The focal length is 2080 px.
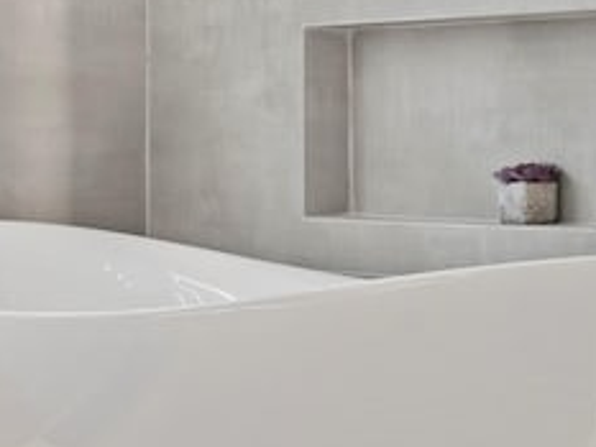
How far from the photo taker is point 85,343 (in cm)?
280

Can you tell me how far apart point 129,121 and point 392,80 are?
0.67m

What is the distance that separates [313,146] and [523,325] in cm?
129

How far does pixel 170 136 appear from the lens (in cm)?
412

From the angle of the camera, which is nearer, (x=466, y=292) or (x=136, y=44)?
(x=466, y=292)

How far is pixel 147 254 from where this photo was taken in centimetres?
384

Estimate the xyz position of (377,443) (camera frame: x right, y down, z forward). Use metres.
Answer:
(0.10, 0.28, 2.61)

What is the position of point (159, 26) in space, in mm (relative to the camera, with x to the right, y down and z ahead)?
(-276, -393, 4156)

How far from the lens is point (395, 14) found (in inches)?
141

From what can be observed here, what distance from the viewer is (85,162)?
13.4ft

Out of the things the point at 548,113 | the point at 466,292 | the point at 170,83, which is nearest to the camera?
the point at 466,292

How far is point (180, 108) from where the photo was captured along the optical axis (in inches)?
161

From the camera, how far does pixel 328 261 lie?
374cm

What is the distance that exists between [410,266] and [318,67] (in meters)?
0.46

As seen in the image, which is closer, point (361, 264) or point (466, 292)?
point (466, 292)

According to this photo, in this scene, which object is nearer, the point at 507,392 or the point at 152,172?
the point at 507,392

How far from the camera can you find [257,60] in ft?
12.8

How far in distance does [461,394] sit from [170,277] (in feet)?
4.23

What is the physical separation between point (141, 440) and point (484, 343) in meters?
0.50

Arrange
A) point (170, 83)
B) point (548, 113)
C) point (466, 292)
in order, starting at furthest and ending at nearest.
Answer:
point (170, 83)
point (548, 113)
point (466, 292)

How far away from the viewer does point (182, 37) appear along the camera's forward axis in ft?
13.4

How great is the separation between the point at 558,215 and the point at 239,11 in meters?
0.87

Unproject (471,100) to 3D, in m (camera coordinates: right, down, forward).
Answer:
(0.30, -0.21, 3.55)
